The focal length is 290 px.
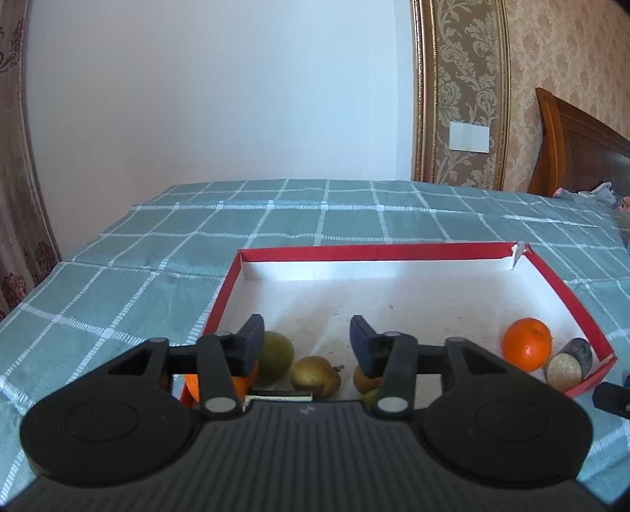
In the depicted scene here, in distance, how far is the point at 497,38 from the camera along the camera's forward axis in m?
0.628

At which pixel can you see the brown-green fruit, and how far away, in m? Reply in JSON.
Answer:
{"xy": [315, 377], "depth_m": 0.159}

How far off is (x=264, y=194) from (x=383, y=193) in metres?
0.225

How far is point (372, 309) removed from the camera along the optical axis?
0.246 metres

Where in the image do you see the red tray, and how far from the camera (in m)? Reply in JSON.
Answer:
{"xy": [374, 252], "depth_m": 0.283}

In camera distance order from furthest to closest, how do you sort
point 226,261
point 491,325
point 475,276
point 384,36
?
point 384,36
point 226,261
point 475,276
point 491,325

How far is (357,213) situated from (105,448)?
17.46 inches

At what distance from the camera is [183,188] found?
2.034ft

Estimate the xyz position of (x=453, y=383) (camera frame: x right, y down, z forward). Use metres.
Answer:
(0.041, 0.037, 0.068)

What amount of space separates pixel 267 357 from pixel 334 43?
826mm

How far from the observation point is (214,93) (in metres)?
0.691

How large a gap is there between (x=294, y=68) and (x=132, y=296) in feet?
2.328

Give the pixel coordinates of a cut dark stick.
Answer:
(567,364)

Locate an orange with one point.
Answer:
(239,384)

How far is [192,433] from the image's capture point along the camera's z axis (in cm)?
5.0

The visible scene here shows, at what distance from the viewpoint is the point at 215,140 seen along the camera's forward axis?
0.750 meters

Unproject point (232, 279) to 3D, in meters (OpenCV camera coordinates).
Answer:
(-0.066, 0.027, 0.254)

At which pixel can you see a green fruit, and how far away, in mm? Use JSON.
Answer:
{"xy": [277, 355], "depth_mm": 173}

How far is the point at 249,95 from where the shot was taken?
71.2 centimetres

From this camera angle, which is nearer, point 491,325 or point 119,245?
point 491,325

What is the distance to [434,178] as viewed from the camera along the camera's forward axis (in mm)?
817

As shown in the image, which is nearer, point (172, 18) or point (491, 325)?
point (491, 325)
